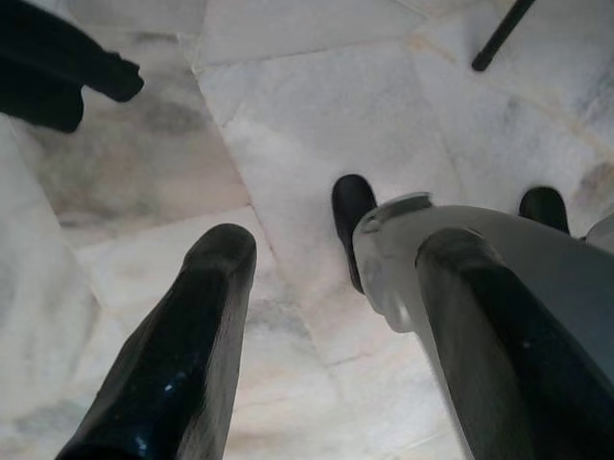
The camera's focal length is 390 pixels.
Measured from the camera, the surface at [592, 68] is 0.589 m away.
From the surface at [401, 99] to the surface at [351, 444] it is 0.564 m.
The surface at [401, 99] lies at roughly 0.595 m from the camera.
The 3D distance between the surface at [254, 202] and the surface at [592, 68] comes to 0.553 m.
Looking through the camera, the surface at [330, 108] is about 0.584 m away.
